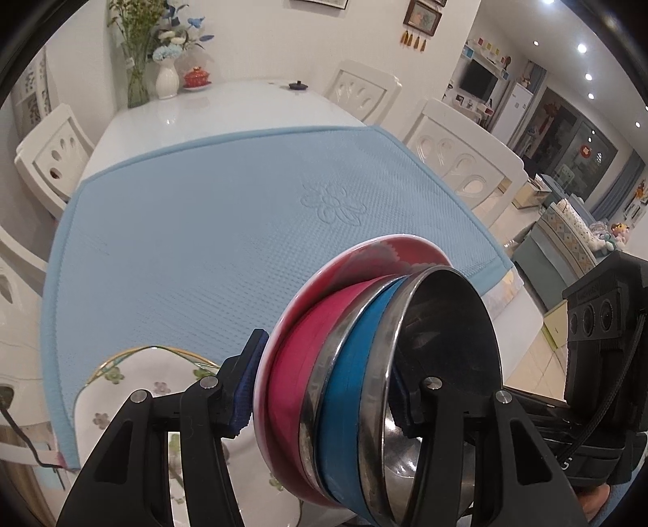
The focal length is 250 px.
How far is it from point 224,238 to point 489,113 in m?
4.902

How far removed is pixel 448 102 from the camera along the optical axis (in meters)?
2.637

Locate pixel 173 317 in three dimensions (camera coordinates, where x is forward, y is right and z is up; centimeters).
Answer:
(20.7, -14.5, -4.9)

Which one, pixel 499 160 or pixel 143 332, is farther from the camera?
pixel 499 160

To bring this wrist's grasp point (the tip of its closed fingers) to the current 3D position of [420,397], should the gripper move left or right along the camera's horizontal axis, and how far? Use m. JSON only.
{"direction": "right", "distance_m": 0.031}

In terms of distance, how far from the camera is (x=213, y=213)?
29.1 cm

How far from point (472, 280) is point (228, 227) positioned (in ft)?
1.127

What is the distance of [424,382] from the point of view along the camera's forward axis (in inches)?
2.73

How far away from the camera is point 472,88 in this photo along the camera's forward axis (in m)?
2.498

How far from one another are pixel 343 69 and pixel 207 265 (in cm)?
95.3

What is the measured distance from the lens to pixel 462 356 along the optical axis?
4.62 inches

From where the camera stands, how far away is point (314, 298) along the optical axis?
102mm

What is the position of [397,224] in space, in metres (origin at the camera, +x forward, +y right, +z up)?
(0.353, 0.113, 0.064)

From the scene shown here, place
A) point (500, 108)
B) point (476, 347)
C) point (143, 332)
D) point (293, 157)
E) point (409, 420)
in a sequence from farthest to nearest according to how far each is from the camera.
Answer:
point (500, 108) > point (293, 157) > point (143, 332) > point (476, 347) > point (409, 420)

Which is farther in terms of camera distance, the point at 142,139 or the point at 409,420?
the point at 142,139

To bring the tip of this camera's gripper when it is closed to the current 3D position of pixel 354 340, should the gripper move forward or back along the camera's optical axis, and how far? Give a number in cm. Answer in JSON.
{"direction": "back", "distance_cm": 5.2}

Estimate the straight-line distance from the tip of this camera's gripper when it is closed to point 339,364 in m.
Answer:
0.055

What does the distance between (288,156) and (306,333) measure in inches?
15.03

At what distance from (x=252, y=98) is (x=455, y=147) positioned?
0.612 meters

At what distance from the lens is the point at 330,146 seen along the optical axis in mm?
453

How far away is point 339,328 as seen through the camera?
0.083m

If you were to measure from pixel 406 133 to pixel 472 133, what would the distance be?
202mm

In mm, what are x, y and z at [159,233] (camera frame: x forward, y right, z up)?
(256, -201, 42)

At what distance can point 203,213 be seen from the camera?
28.7 centimetres

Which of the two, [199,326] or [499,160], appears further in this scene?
[499,160]

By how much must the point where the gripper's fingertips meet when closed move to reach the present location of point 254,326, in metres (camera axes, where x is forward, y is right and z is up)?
(0.093, -0.064, -0.021)

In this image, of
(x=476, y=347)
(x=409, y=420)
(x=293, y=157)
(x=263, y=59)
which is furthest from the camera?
(x=263, y=59)
